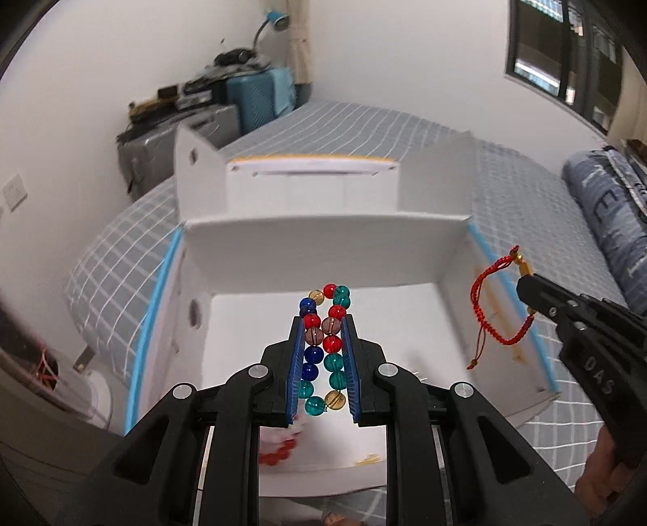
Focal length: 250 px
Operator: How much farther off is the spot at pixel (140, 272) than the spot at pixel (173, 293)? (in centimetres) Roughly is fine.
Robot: Just about 13 cm.
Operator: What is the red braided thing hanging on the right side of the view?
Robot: It is a red cord bracelet held by another gripper.
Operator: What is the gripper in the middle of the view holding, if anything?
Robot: It is holding a bracelet of colourful beads.
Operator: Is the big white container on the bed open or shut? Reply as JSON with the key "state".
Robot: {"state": "open"}
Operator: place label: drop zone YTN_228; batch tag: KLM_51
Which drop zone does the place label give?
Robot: Drop zone YTN_228
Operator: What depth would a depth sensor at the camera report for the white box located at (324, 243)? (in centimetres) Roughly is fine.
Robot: Somewhere near 27 cm.
